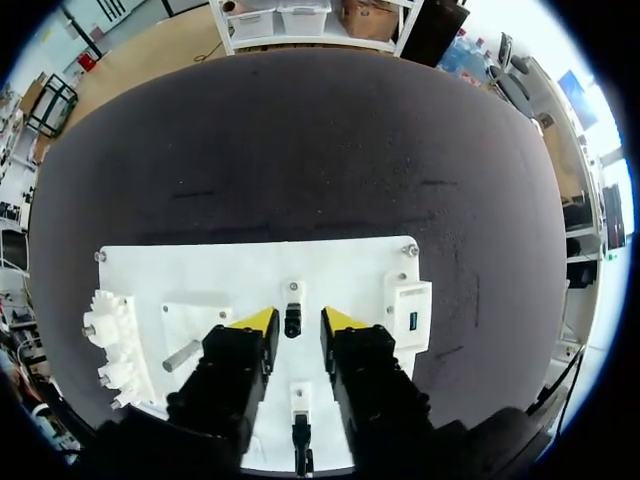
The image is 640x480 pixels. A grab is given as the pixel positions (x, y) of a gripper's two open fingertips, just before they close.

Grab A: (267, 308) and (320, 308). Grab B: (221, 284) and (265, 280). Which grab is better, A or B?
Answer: A

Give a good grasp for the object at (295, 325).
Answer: [[270, 305], [317, 302]]

